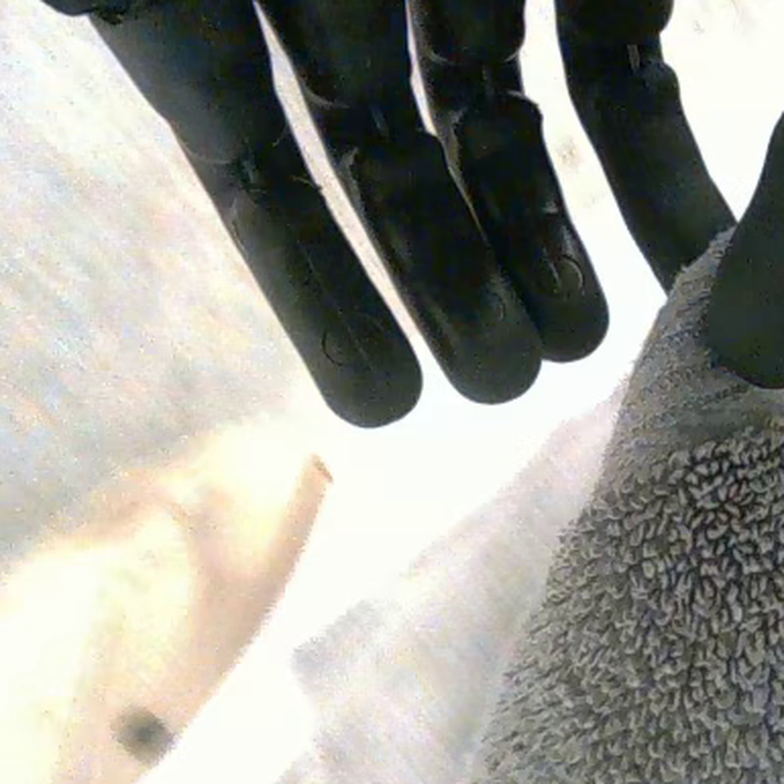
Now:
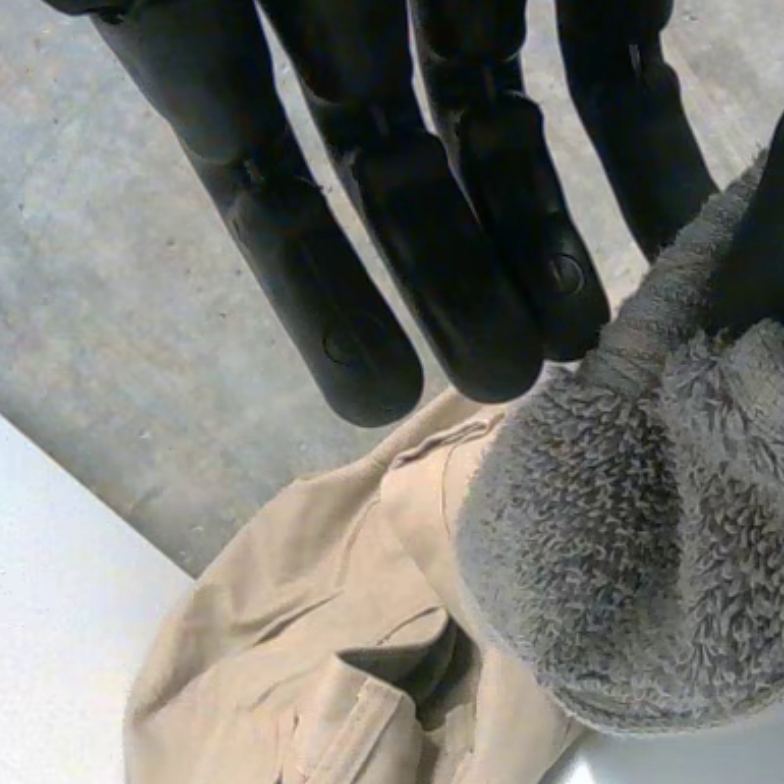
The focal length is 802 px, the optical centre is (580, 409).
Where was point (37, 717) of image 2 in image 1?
out of view
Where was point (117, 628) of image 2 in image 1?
out of view
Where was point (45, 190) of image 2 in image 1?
out of view
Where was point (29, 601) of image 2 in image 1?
out of view
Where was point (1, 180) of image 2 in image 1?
out of view
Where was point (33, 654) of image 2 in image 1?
out of view
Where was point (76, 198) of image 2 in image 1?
out of view
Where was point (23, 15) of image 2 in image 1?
out of view
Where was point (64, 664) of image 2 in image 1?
out of view
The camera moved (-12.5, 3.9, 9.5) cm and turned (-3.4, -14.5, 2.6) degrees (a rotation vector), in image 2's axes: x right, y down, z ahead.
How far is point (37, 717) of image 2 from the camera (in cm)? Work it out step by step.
Same point in image 1: out of view, so can't triangulate
Estimated depth ≈ 43.4 cm
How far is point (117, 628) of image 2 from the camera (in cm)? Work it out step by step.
Same point in image 1: out of view, so can't triangulate
Estimated depth ≈ 53.2 cm
